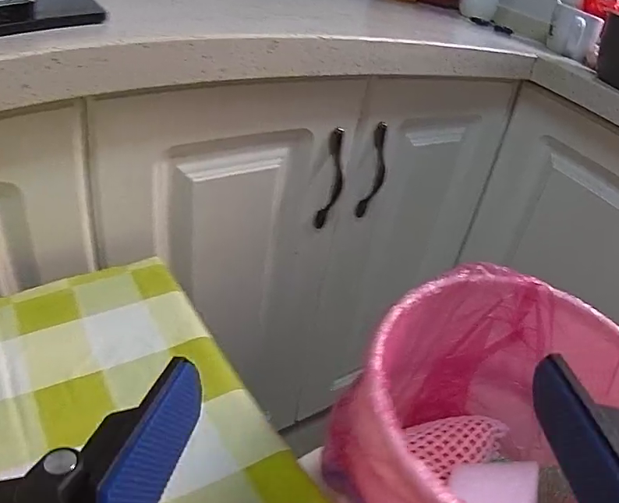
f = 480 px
**Question:** Between point (606,150) and point (478,184), how far is it, in cm? Number only.
**Answer:** 22.9

**Question:** Can you tell if point (194,40) is more than 70 centimetres away from the camera?
**Answer:** No

**Question:** Please give distance of point (194,40) from point (235,107). (in cm) Number only.
**Answer:** 9.6

**Question:** Can you estimate how far point (564,152) is from point (562,207), in cm? Number only.
**Answer:** 8.2

**Question:** Of point (606,150) and point (562,207), which lies nearer to the camera?
**Answer:** point (606,150)

**Question:** depth of point (472,341)
(in cm) Number only.
**Answer:** 39.8

**Question:** distance camera point (235,107)
(in cm) Number only.
**Answer:** 42.3

